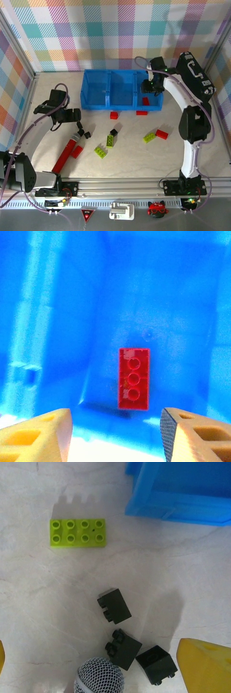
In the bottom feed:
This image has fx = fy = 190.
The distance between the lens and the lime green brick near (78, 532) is 21.4 centimetres.
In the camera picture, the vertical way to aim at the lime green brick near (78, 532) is up.
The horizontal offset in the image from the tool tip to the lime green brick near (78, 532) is 1.2 centimetres to the left.
